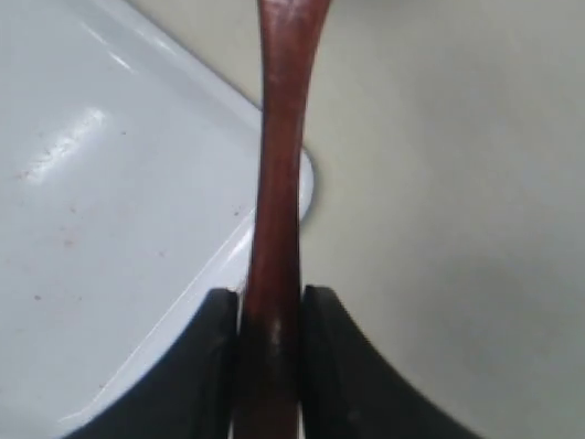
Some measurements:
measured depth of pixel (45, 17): 190 mm.
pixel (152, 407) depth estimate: 73 mm.
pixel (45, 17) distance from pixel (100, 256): 102 mm.
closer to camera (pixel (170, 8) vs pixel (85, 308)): Pixel (170, 8).
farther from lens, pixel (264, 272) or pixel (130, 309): Pixel (130, 309).
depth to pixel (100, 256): 239 mm.
